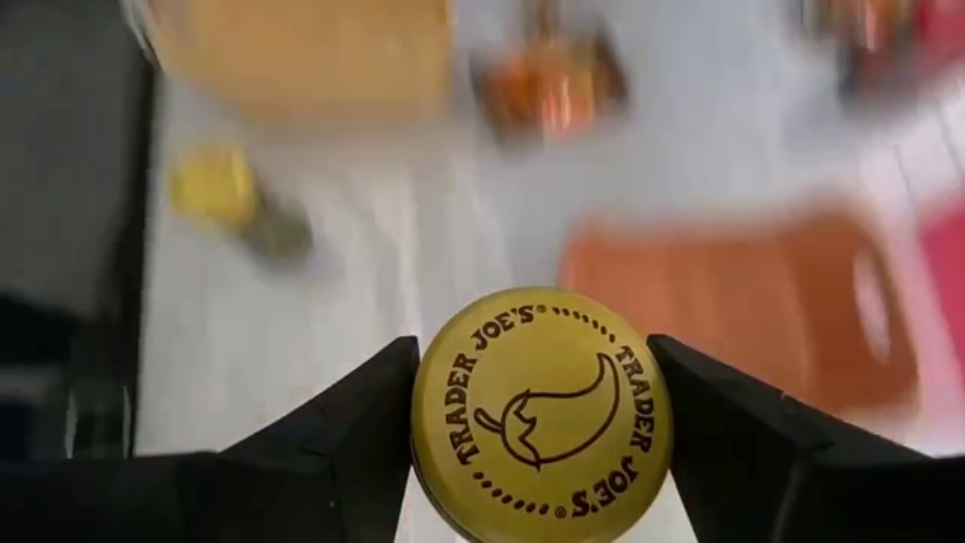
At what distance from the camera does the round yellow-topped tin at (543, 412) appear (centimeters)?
9.0
